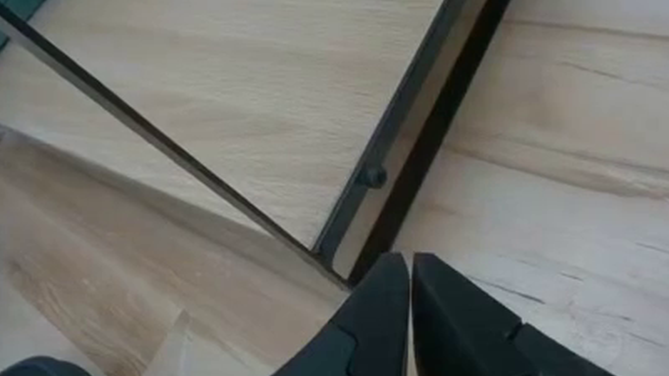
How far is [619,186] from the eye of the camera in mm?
189

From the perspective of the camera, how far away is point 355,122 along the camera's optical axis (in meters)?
0.201

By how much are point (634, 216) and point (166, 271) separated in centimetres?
20.7

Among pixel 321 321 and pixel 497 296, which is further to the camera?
pixel 321 321

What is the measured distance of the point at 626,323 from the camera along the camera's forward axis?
168mm

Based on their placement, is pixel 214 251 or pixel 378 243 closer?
pixel 378 243

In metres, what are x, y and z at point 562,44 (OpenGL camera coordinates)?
(0.097, 0.061, -0.227)

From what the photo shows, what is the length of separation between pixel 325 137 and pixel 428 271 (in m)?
0.117

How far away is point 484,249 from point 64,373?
0.185 meters

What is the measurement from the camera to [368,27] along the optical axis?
0.733 ft

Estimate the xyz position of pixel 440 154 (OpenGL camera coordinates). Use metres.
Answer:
(0.045, 0.014, -0.230)

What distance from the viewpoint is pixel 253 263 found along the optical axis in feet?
0.815

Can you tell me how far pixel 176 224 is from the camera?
28.3 cm

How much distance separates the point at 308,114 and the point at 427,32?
5.6 centimetres

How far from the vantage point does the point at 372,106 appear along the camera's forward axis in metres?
0.201

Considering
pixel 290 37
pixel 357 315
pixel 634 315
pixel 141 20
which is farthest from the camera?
pixel 141 20

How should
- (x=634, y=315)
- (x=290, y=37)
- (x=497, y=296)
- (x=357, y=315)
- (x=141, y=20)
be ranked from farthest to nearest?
(x=141, y=20) → (x=290, y=37) → (x=497, y=296) → (x=634, y=315) → (x=357, y=315)

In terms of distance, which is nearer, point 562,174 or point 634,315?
point 634,315

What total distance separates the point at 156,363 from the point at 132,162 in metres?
0.091

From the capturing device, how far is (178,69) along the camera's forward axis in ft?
0.895

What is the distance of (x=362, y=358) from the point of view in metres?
0.063

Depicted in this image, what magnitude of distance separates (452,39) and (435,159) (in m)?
0.056

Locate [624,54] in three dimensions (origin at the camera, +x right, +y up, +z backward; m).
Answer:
(0.116, 0.054, -0.212)
